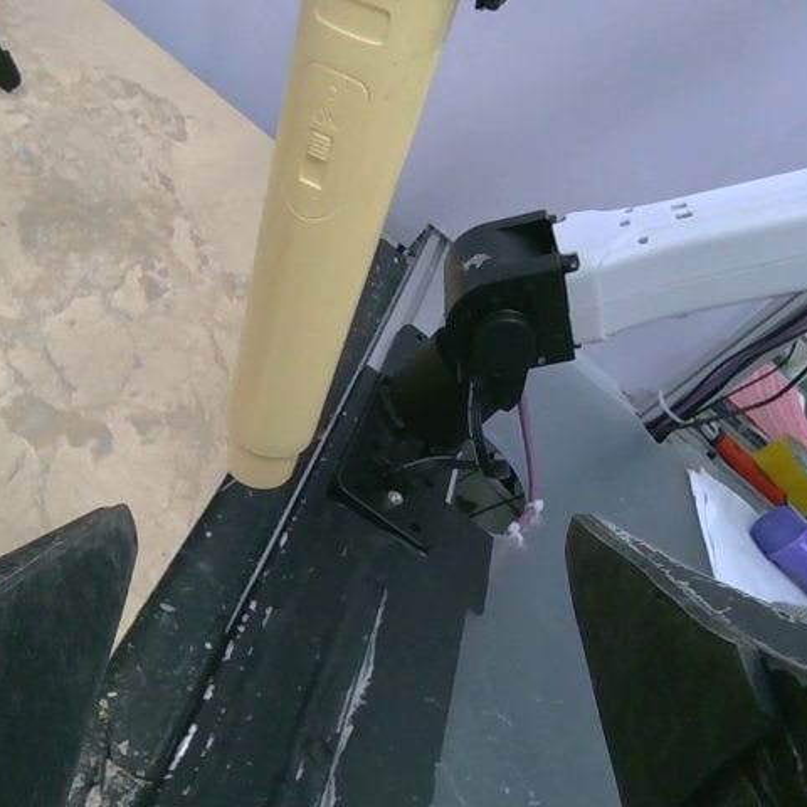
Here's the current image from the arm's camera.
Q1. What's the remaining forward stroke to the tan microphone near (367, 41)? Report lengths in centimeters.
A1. 8.5cm ahead.

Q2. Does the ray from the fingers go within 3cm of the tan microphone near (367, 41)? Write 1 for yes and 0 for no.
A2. 0

